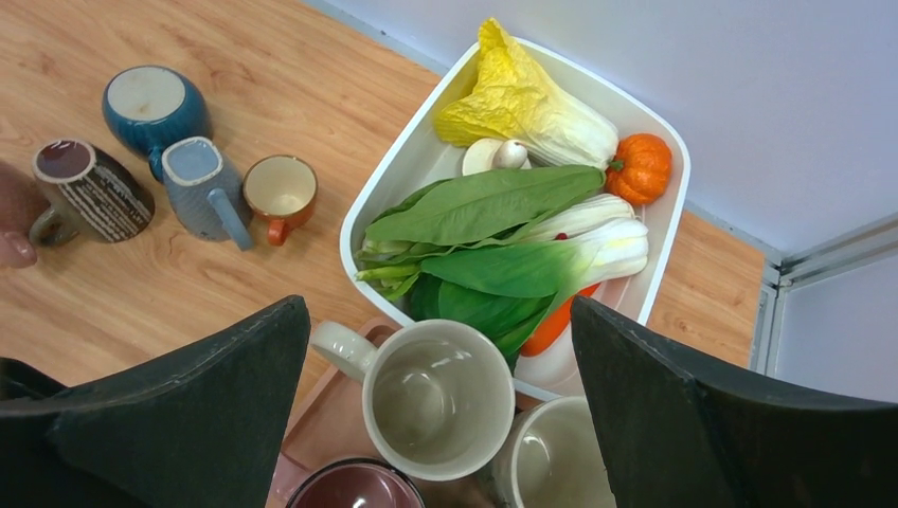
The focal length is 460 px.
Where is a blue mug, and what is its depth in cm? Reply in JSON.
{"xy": [203, 182], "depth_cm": 36.2}
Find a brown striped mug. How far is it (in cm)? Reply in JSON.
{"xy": [101, 209], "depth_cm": 37.0}
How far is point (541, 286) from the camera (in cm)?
36.8
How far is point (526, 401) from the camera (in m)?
0.377
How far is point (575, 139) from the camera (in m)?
0.484
